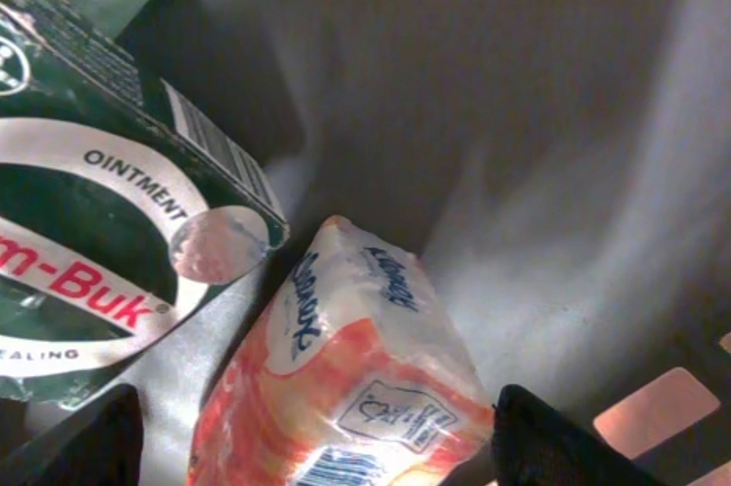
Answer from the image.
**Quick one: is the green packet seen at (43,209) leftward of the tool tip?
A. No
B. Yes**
B.

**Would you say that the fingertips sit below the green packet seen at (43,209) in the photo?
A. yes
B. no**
A.

